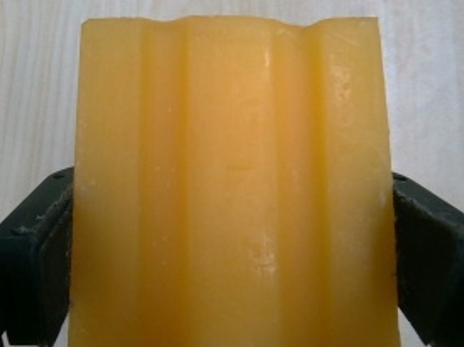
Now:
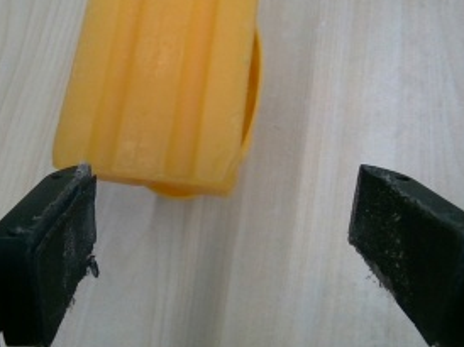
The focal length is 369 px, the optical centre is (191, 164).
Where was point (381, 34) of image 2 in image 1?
[433, 84]
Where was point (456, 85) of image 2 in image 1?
out of view
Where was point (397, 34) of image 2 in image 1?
[452, 83]
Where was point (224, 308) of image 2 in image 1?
out of view
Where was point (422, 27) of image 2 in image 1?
out of view
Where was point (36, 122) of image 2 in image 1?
hidden
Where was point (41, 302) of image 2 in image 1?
on the gripper
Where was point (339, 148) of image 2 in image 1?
hidden
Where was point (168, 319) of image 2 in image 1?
out of view
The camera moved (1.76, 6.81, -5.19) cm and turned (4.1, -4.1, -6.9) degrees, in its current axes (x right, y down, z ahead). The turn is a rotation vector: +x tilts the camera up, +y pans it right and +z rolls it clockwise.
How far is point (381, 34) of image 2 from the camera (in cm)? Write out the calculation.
In image 1: (433, 84)
Lens distortion: small
Without the rotation = (433, 84) rotated by (-4.1, 4.1, 6.9) degrees = (477, 140)
Parallax in y = 140 - 34 = 106 px
Pixels from centre = 140 - 164 = -24 px
Depth = (focal length * move down - pixels from centre * move ahead) / parallax = (369 * 6.81 - (-24) * (-5.19)) / 106 = (2512.89 - 124.56) / 106 = 2388.33 / 106 = 22.5 cm
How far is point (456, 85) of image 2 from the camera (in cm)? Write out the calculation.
In image 1: out of view, so can't triangulate
Depth ≈ 21.1 cm
